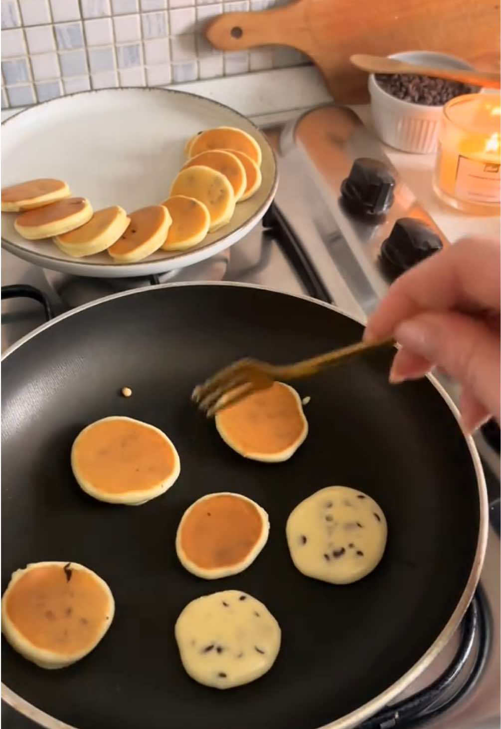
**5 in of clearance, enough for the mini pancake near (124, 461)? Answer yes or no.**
Yes

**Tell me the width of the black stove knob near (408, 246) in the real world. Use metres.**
0.039

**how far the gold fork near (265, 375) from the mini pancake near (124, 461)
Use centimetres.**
9.9

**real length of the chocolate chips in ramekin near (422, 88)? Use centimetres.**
7.4

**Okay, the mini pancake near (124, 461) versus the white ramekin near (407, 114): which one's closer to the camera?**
mini pancake

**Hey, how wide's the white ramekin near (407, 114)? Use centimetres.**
7.5

